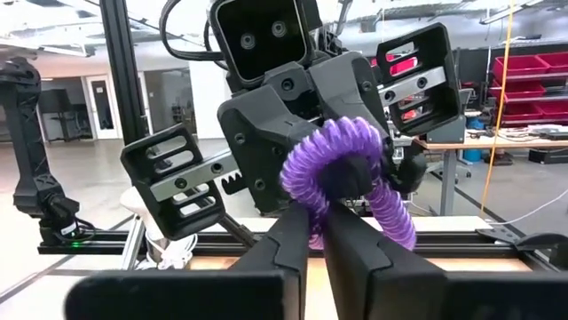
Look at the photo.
How far away does the surface at (70,34) sit from the point where this was shot? Reply in plain English. Answer: The picture puts the surface at (70,34) at a depth of 455 centimetres.
Give me the direct distance from the surface at (70,34) to the surface at (169,197). Reply in plain English. Answer: distance from the surface at (70,34) to the surface at (169,197) is roughly 592 centimetres
Tell me the distance from the viewpoint to the surface at (169,197). Reply in plain English. Answer: Relative to the camera, the surface at (169,197) sits at a depth of 16 centimetres.
Report the point-to-point distance between the surface at (524,207) and the surface at (554,168). Reply in plain English. Answer: Taking depth into account, the surface at (524,207) and the surface at (554,168) are 163 centimetres apart.
Please report the distance between the lens and the surface at (108,184). Reply in plain English. Answer: The range from the camera to the surface at (108,184) is 381 centimetres.
